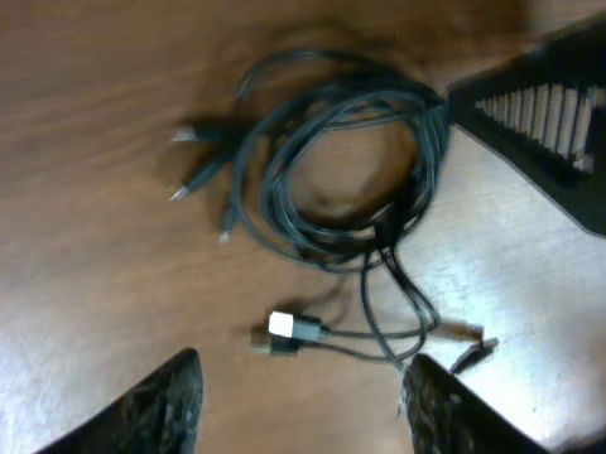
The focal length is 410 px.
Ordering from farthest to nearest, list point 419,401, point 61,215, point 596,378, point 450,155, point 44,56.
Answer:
point 596,378
point 450,155
point 61,215
point 44,56
point 419,401

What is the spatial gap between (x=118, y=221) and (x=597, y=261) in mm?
309

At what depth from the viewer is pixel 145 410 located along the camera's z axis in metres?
0.065

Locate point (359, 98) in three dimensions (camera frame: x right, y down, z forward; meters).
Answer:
(0.028, -0.065, 0.206)

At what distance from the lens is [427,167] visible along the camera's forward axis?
227 mm

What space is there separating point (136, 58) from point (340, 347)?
7.67 inches

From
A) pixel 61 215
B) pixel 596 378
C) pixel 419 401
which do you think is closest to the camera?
pixel 419 401

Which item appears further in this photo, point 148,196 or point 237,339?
point 237,339

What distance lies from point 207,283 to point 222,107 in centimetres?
9.3

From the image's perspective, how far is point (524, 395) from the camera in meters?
0.308

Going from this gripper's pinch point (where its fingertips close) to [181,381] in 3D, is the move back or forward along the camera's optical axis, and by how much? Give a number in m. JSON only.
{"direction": "back", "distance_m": 0.018}

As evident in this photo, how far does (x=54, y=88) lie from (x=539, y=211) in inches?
10.85

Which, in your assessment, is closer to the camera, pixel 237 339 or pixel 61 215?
pixel 61 215

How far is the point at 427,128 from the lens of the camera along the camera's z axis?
0.710 ft

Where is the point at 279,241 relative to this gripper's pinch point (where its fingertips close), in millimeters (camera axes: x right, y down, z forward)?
(-14, -26, 132)

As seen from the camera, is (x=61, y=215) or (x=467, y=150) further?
(x=467, y=150)

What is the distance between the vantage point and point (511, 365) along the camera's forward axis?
0.295 m

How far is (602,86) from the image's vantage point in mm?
119

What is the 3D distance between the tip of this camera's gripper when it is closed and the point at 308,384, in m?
0.180

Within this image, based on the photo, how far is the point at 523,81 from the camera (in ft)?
0.471

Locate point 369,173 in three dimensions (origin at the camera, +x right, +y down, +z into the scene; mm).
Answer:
(36, -29, 225)

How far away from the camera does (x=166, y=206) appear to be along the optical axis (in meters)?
0.209

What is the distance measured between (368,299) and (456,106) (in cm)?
12.6

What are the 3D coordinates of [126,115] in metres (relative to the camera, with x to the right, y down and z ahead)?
(-0.082, -0.052, 0.192)

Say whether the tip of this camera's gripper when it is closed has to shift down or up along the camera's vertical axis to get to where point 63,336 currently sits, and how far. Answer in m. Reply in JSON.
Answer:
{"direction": "down", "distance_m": 0.024}

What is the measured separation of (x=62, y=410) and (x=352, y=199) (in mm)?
203

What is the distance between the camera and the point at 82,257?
20.8cm
